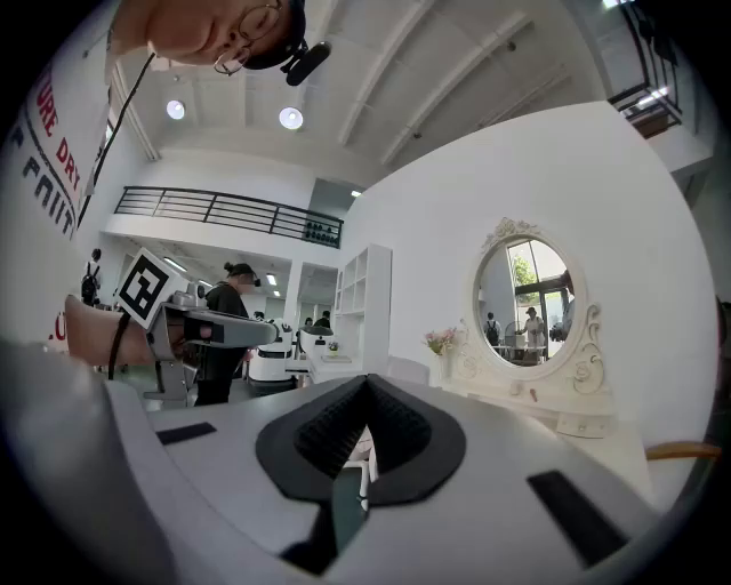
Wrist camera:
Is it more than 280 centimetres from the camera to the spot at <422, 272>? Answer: no
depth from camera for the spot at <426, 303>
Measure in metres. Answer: roughly 1.17 metres
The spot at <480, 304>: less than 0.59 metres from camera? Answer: no
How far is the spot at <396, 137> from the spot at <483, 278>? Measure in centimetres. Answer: roughly 541 centimetres
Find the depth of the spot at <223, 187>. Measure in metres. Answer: roughly 3.47 metres
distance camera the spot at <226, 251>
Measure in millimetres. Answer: roughly 3406 millimetres
